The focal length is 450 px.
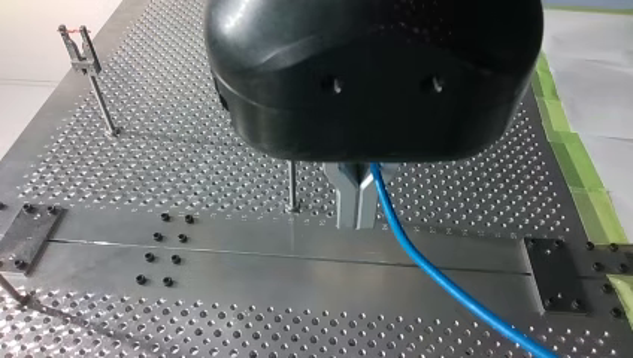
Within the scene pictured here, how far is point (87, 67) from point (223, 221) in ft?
0.880

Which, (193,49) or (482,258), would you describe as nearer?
(482,258)

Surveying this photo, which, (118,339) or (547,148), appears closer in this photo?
(118,339)

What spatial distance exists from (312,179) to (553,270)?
31.6 cm

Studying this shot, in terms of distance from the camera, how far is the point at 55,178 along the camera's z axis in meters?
0.612

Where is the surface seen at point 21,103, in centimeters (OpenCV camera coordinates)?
(-118.6, -33.9, 180.7)

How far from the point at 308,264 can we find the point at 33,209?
35.2 cm

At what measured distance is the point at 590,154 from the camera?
2.221 feet

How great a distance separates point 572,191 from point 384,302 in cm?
32.4

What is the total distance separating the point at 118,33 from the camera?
86.2 cm

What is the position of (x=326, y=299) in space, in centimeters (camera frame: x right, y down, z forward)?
(0.7, 12.2, 50.3)

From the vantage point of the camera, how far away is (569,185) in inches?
24.88

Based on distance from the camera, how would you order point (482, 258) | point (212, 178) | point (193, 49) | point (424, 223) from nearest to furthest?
point (482, 258)
point (424, 223)
point (212, 178)
point (193, 49)

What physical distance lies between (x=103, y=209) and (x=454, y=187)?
46.2cm

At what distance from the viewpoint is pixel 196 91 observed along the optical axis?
75.1cm

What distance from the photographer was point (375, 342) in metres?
0.471

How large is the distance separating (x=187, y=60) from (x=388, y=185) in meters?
0.442

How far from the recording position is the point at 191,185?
2.001 feet

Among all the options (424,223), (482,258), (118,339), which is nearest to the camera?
(118,339)

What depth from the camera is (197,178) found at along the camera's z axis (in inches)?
24.41

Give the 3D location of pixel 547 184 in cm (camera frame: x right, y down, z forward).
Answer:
(31.5, -0.7, 63.4)

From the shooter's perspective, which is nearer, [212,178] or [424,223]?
[424,223]

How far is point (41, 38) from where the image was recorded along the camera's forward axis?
67.58 inches
